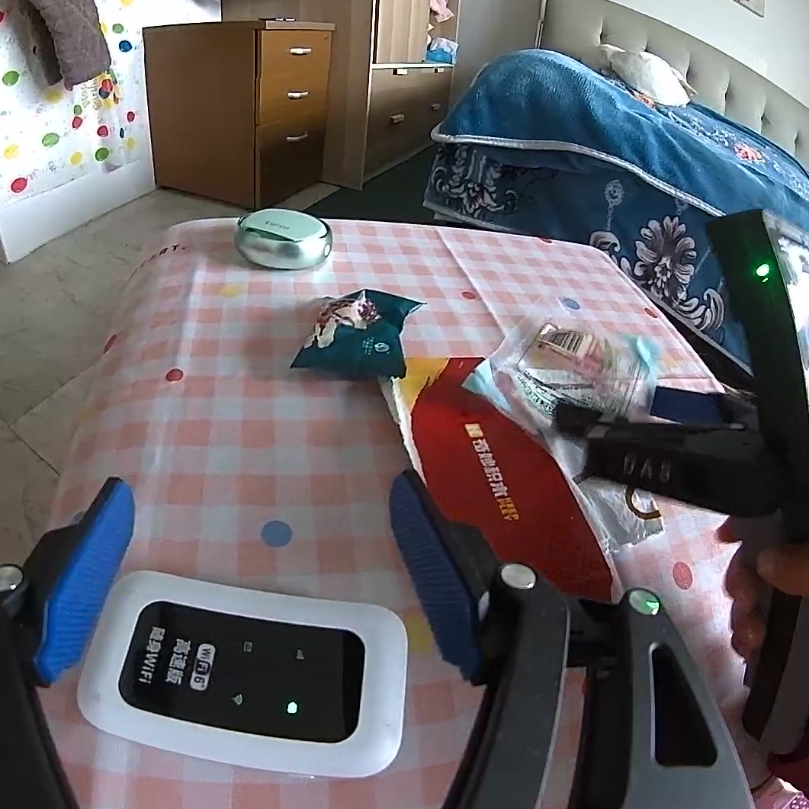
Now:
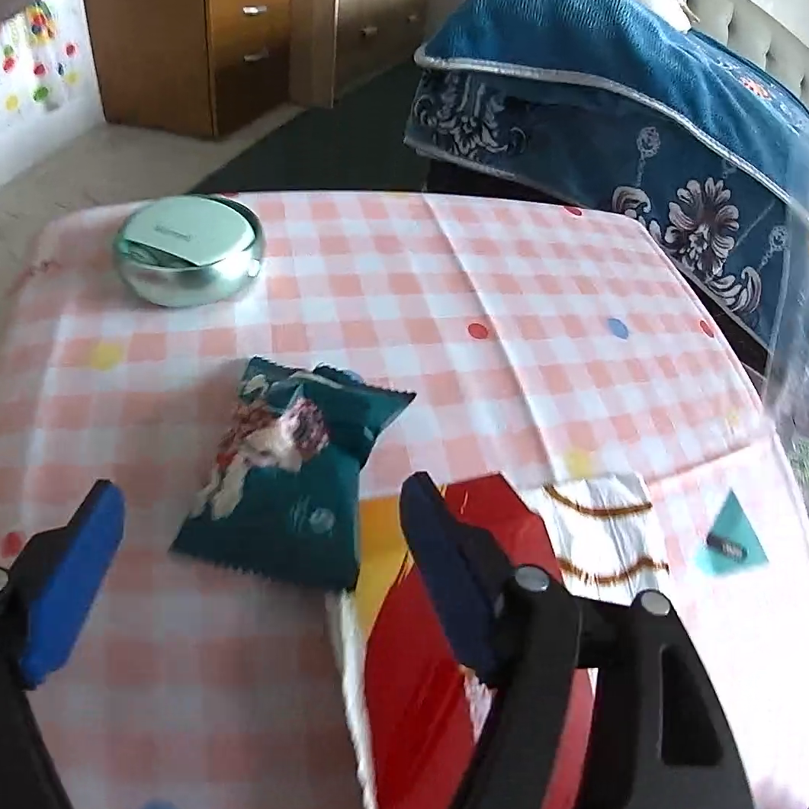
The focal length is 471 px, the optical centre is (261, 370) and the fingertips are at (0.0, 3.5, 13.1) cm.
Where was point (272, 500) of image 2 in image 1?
[351, 340]
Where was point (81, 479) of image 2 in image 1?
[222, 345]
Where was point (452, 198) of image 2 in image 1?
[454, 229]
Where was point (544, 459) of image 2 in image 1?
[513, 356]
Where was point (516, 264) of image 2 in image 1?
[497, 266]
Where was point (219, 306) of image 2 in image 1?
[303, 272]
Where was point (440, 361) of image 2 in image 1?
[443, 306]
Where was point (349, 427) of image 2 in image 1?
[391, 312]
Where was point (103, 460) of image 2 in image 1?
[235, 337]
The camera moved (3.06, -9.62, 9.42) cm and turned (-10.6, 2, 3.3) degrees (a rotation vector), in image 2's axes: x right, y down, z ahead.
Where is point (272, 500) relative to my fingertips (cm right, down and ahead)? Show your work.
Match in image 1: (351, 340)
Lens distortion: small
With the camera's turn undone = (351, 340) rotated by (10.6, -2, -3.3) degrees = (332, 246)
Parallax in y = 246 - 500 = -254 px
Pixels from centre = 246 - 370 = -124 px
Depth = (focal length * move down - pixels from centre * move ahead) / parallax = (471 * (-9.62) - (-124) * 9.42) / (-254) = (-4531.02 - (-1168.08)) / (-254) = -3362.94 / (-254) = 13.2 cm
Right of the camera ≈ 0.3 cm
Down from the camera ≈ 3.8 cm
From the fingertips = (right, down, depth) - fingertips = (0.3, 3.8, 13.2) - (0.0, 3.5, 13.1) = (0.3, 0.3, 0.1) cm
Between the fingers? yes
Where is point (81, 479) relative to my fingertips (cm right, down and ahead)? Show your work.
Match in image 1: (222, 345)
Lens distortion: small
With the camera's turn undone = (222, 345) rotated by (10.6, -2, -3.3) degrees = (200, 258)
Parallax in y = 258 - 479 = -221 px
Pixels from centre = 258 - 370 = -112 px
Depth = (focal length * move down - pixels from centre * move ahead) / parallax = (471 * (-9.62) - (-112) * 9.42) / (-221) = (-4531.02 - (-1055.04)) / (-221) = -3475.98 / (-221) = 15.7 cm
Right of the camera ≈ -6.4 cm
Down from the camera ≈ 3.9 cm
From the fingertips = (right, down, depth) - fingertips = (-6.4, 3.9, 15.7) - (0.0, 3.5, 13.1) = (-6.4, 0.4, 2.6) cm
Between the fingers? no
